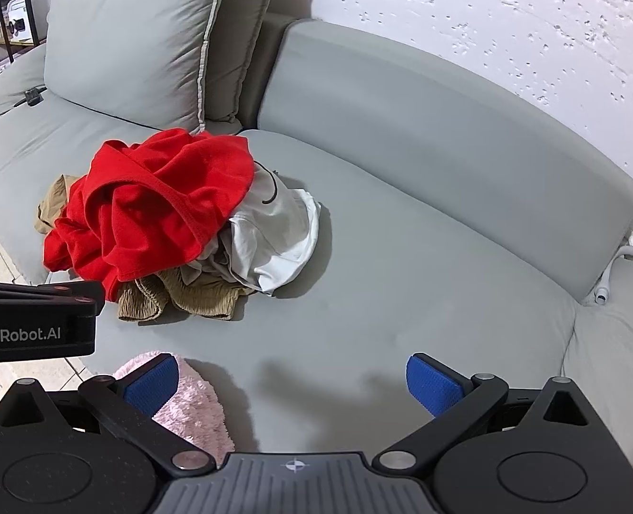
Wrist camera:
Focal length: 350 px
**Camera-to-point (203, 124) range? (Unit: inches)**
30.3 inches

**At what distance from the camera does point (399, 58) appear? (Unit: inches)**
25.9 inches

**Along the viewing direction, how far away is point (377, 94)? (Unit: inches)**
27.6 inches

